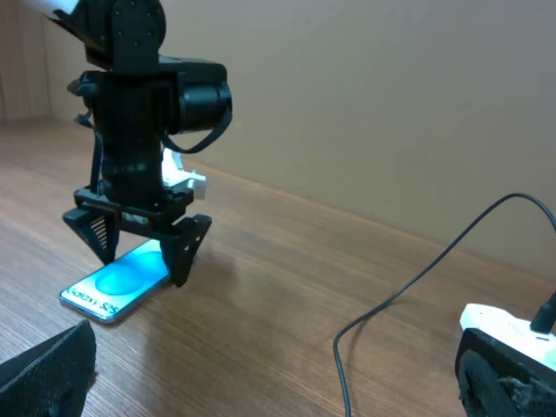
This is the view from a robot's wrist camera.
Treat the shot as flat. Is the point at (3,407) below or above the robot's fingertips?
below

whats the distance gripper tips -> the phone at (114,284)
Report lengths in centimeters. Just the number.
33.5

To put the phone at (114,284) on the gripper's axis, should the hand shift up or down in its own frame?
down

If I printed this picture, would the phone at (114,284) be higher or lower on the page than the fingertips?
higher

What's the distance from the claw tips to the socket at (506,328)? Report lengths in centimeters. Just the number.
31.8

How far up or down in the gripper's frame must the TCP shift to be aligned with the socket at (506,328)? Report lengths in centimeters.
down 16.3

